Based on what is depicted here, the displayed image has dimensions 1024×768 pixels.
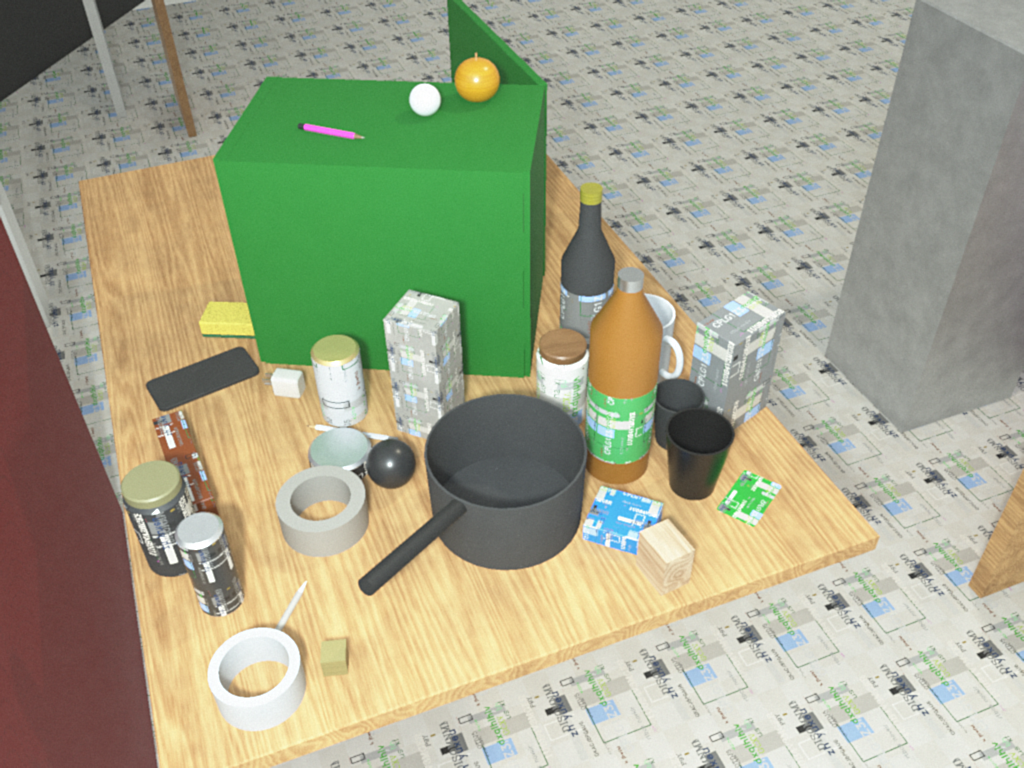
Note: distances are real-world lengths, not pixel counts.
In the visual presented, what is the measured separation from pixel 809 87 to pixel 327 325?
134.94 inches

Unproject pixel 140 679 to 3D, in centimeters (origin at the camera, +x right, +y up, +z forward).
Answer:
(-78.2, -62.2, 209.3)

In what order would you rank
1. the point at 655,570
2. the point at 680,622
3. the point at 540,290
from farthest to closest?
the point at 680,622 → the point at 540,290 → the point at 655,570

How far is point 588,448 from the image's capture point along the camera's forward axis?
131.8 cm

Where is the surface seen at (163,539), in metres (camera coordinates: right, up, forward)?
(-0.410, -0.183, 1.169)

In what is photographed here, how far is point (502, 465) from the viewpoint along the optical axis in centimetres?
135.1

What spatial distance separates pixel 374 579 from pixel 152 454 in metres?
0.504

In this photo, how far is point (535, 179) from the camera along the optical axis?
1.366 meters

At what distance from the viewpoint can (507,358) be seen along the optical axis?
4.818 feet

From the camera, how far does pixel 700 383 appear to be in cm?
135.8

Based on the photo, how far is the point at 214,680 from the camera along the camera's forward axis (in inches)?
41.73

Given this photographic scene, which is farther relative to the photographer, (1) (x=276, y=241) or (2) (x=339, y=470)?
(1) (x=276, y=241)

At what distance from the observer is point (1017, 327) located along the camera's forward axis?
101.76 inches

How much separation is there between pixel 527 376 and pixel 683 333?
0.266m

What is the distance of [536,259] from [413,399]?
0.974ft

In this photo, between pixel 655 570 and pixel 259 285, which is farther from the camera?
pixel 259 285

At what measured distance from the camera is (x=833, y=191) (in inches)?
143.18
